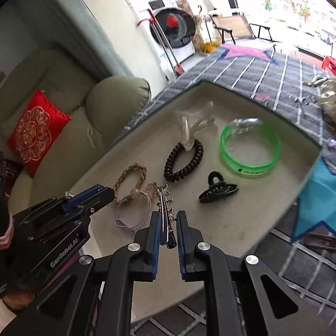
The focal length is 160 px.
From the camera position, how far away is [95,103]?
0.56 metres

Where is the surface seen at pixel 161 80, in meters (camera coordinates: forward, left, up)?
(1.120, 0.054, 0.689)

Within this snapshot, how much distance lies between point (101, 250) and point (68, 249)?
0.10 m

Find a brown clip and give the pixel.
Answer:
[321,240]

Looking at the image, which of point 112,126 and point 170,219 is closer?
point 170,219

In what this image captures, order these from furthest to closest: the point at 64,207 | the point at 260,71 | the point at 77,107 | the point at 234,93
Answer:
1. the point at 77,107
2. the point at 260,71
3. the point at 234,93
4. the point at 64,207

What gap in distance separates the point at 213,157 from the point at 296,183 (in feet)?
0.35

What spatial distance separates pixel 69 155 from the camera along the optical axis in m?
0.50

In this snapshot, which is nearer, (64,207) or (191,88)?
(64,207)

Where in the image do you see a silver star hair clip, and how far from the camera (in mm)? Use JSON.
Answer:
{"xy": [165, 206], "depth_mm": 131}

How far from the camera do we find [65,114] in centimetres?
75.4

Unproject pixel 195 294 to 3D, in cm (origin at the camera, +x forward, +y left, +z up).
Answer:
(12.1, -2.8, -12.7)

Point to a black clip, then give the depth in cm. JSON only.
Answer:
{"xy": [218, 193], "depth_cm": 15.5}

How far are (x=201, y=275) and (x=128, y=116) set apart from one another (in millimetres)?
498

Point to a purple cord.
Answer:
[132, 217]

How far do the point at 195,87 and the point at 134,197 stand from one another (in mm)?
193

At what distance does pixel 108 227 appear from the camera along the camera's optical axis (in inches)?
7.55

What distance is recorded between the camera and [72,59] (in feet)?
2.29

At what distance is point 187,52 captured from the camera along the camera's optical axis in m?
1.50

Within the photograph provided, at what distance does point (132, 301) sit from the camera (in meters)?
0.13

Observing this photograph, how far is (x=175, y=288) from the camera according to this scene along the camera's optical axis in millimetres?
129

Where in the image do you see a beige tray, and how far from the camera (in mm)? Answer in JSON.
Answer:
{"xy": [262, 206], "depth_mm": 141}
